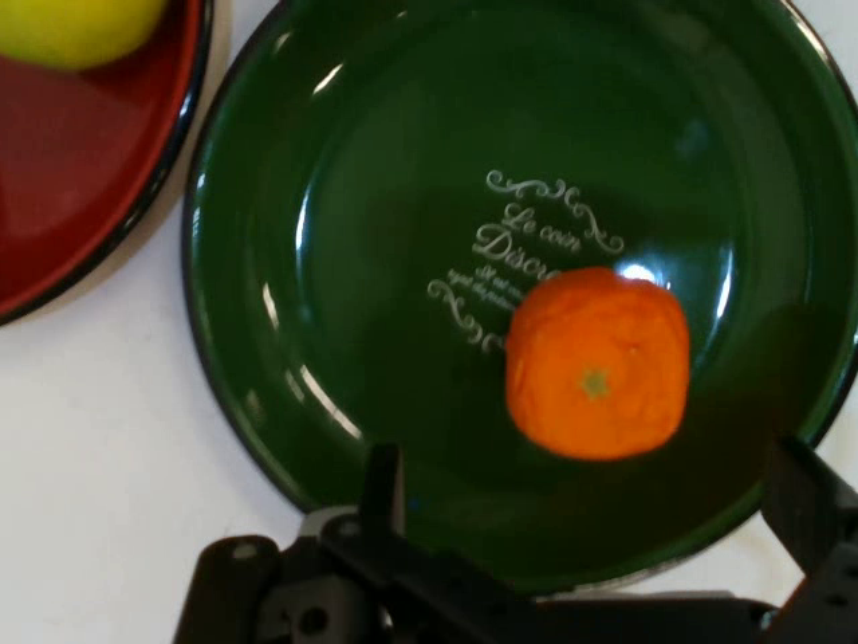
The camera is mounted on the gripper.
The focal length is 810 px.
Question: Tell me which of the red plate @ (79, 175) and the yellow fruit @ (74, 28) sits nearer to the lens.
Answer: yellow fruit

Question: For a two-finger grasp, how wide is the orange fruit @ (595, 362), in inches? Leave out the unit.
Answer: 2.2

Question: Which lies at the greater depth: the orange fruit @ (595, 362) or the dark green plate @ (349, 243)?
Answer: dark green plate

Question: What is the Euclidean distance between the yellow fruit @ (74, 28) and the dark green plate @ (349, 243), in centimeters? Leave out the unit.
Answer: 11.3

